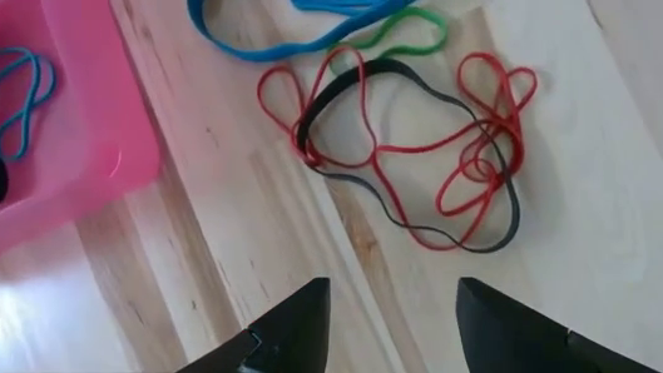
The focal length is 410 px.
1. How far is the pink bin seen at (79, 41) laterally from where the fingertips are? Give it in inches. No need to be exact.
left: 7 inches
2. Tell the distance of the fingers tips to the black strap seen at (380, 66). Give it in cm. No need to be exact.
17 centimetres
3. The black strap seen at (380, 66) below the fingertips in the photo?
no
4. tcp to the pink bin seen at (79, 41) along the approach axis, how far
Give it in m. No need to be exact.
0.17 metres
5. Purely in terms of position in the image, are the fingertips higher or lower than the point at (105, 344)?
higher
